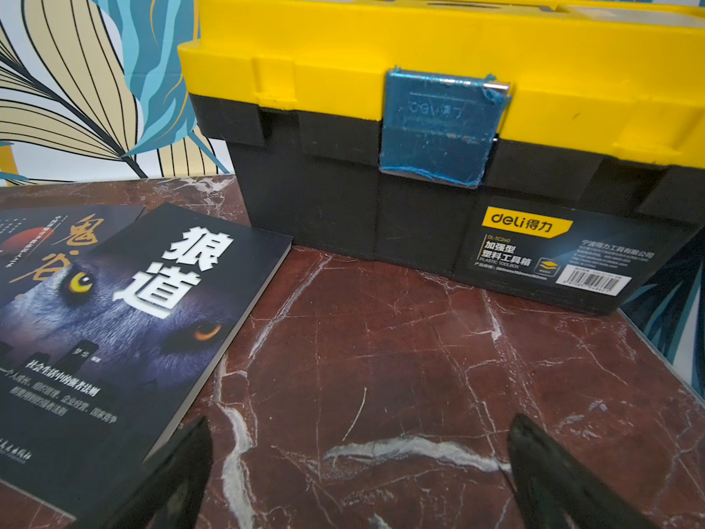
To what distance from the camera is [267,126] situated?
213mm

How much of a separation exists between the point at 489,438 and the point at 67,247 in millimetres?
372

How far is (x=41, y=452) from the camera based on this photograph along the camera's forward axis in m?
0.16

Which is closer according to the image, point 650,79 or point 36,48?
point 650,79

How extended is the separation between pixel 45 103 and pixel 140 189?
0.454 ft

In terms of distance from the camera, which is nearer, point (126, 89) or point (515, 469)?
point (515, 469)

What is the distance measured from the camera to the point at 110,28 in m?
0.32

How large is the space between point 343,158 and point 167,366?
0.17 m

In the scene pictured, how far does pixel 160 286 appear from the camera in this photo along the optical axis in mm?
238

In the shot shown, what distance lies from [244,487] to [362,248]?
181 millimetres

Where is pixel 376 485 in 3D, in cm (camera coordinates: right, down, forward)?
(1.3, 11.5, 16.7)

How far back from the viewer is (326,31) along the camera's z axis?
17.0 centimetres

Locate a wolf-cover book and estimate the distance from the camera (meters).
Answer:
(125,311), 0.219 meters

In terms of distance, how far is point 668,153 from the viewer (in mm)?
146

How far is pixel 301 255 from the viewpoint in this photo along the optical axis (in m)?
0.29

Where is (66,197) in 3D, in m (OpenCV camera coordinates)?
(-0.337, -0.073, 0.354)

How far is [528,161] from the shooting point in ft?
0.56

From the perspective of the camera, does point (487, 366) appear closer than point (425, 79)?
No
